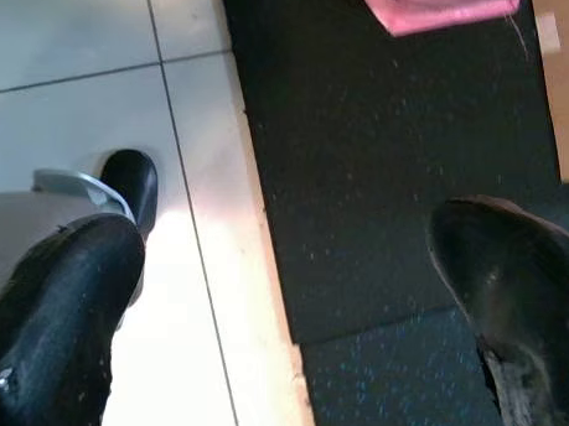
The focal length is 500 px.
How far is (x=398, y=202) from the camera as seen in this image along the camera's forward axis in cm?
63.0

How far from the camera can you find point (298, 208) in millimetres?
613

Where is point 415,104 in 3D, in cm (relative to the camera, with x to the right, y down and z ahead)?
(16.0, -13.4, 61.5)

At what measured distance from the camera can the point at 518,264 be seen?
0.078 meters

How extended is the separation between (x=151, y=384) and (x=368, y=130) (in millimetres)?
421

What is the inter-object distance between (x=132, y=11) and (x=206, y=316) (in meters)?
0.387

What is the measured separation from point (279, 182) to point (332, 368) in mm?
253

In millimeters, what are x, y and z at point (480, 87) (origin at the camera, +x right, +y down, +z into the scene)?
(241, -156, 623)

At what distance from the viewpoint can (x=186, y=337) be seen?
638 millimetres

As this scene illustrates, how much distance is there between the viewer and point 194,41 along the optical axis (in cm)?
57.2

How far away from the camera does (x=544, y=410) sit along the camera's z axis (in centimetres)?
7.4

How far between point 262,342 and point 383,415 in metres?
0.184

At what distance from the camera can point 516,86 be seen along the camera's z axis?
63.0 cm

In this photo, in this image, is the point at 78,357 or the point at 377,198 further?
the point at 377,198

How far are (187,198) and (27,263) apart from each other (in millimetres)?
548

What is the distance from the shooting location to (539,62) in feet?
2.065

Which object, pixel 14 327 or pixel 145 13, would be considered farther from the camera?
pixel 145 13

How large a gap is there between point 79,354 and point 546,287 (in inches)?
2.62

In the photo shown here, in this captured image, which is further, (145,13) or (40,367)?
(145,13)

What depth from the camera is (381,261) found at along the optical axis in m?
0.636

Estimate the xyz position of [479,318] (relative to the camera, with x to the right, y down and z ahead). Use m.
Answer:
(0.034, 0.018, 0.090)
